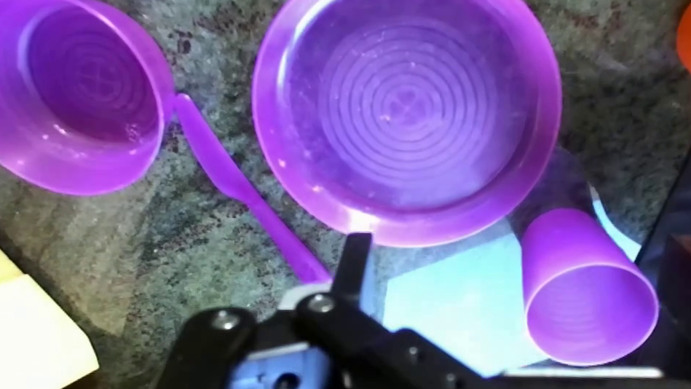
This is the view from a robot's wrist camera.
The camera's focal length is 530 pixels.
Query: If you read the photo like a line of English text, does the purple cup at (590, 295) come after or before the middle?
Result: after
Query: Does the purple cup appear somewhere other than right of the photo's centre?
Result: no
